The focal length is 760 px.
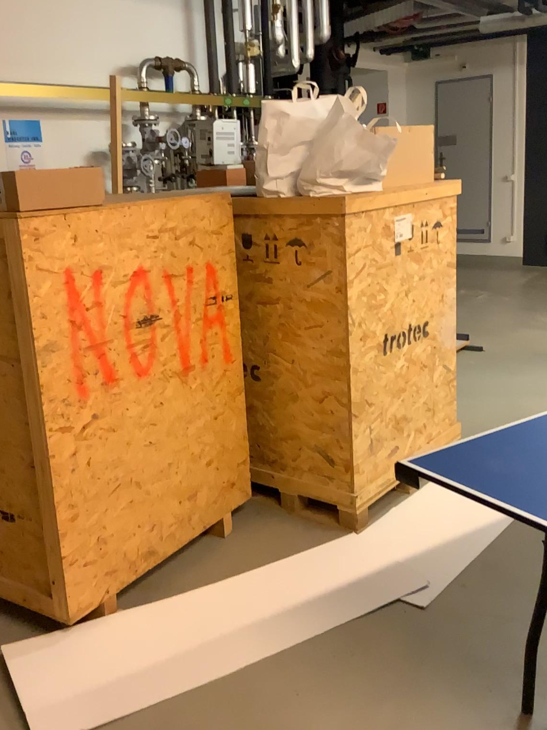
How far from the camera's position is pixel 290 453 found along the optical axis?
333 centimetres

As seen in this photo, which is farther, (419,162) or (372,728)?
(419,162)

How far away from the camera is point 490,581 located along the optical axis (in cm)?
276

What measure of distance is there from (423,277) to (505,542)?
1.19 m

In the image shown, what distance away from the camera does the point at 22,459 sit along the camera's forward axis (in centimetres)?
248

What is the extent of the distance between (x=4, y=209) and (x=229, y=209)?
3.60 feet

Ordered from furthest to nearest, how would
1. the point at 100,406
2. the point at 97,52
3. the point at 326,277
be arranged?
the point at 97,52
the point at 326,277
the point at 100,406

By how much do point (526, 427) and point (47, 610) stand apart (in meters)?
1.66

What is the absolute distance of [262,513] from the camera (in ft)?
11.2

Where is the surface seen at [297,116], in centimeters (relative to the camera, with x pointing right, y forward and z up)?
(9, 291, 96)

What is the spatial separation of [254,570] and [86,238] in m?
1.39

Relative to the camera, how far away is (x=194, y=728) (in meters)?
2.17

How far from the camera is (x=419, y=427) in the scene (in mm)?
3554

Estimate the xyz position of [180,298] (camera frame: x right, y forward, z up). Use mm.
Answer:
(-347, 2806, 245)

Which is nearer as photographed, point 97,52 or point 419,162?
point 419,162

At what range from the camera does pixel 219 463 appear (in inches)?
124

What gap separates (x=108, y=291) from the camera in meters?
2.49

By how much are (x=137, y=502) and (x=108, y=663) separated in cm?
54

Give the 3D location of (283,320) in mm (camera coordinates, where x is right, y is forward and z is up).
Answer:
(42, 3170, 186)

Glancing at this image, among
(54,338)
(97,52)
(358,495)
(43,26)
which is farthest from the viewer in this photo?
(97,52)

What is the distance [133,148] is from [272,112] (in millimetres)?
1779

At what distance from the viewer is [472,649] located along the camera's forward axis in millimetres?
2414

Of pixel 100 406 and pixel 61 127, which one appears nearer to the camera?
pixel 100 406
